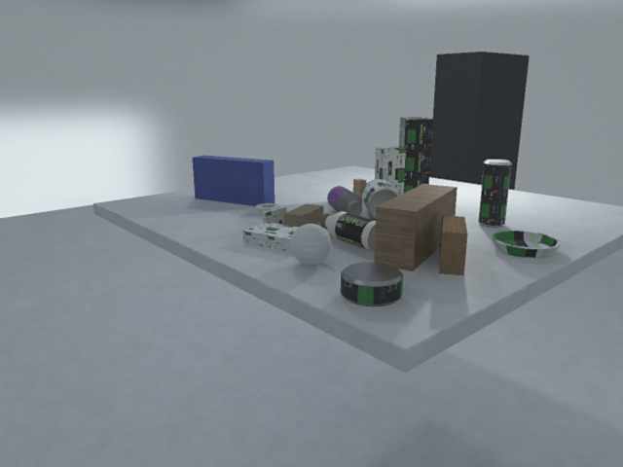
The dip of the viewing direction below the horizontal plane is 16°.
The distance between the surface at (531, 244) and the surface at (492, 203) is 14.3 centimeters.
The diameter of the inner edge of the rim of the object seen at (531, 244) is 10.3 centimeters.
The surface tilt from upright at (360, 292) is 0°.
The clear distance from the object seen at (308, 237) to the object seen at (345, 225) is 7.3 centimeters.
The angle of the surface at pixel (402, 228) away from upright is 0°.
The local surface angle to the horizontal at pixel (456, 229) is 2°.
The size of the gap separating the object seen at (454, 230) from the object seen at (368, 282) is 9.8 centimeters.
